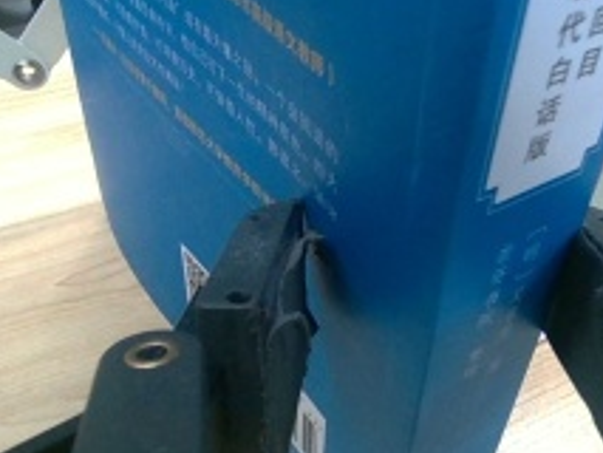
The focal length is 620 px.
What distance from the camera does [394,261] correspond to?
0.076 m

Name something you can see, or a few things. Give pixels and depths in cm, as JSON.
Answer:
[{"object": "blue book", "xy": [400, 159], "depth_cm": 6.8}]

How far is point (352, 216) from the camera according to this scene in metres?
0.080

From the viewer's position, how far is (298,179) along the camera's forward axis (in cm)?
8.9

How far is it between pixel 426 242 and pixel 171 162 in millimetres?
94

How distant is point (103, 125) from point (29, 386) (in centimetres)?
8.1

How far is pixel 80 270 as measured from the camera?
0.227m

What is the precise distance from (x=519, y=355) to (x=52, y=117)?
0.267 m

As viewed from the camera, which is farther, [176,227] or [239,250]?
[176,227]

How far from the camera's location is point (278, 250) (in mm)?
79

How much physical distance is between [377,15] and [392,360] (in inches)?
1.81

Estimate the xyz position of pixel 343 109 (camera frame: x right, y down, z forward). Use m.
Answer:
(0.005, -0.014, 0.074)

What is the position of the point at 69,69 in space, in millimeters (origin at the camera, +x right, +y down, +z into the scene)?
(-123, -84, 339)

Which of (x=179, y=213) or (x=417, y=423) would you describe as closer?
(x=417, y=423)

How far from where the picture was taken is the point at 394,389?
87 millimetres

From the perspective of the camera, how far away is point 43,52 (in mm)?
218

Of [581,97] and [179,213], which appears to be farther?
[179,213]

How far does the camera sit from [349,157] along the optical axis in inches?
2.99
